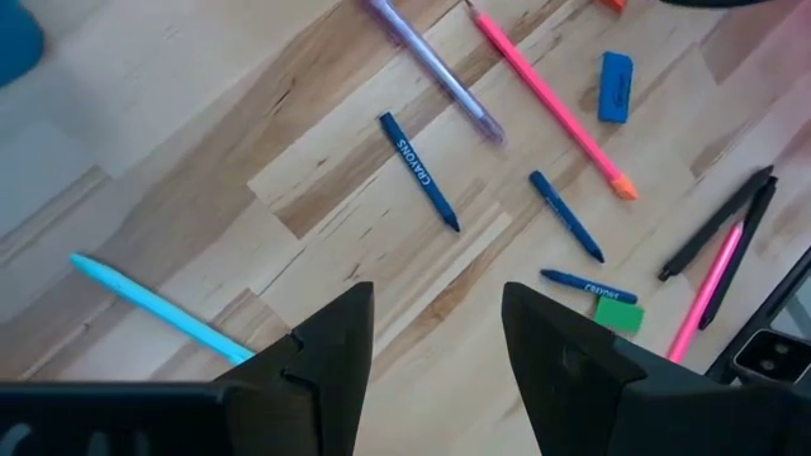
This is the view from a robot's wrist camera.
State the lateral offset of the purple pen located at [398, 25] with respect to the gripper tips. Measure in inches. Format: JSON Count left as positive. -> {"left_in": 0.7}
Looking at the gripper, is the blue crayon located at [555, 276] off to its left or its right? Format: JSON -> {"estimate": "right"}
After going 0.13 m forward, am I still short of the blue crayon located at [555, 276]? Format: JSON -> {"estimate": true}
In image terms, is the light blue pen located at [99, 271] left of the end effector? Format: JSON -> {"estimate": true}
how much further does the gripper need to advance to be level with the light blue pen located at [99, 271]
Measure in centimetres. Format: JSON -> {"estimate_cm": 9.7}
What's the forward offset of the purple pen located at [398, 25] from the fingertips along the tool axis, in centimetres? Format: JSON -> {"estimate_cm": 18.1}
